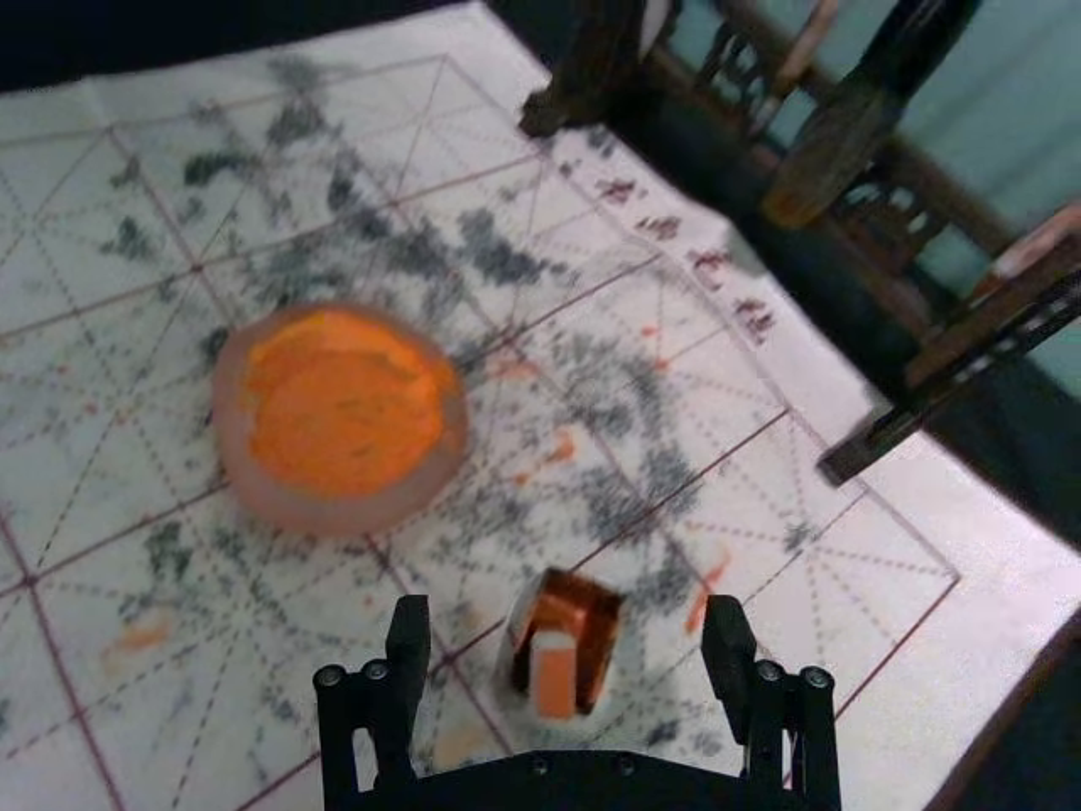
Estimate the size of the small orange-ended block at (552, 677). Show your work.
Real size ~ 2.0 cm
Endpoints: (551, 718), (554, 631)
Size in the image = sqrt((554 - 551)**2 + (718 - 631)**2) = 87 px
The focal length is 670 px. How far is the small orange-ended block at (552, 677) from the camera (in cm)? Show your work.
Depth = focal length * real size / size in the image = 670 * 2.0 / 87 = 15.4 cm
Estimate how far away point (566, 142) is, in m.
0.387
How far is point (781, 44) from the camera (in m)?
0.286
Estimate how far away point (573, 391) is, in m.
0.289
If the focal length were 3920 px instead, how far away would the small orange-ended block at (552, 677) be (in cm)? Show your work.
Depth = focal length * real size / size in the image = 3920 * 2.0 / 87 = 90.1 cm
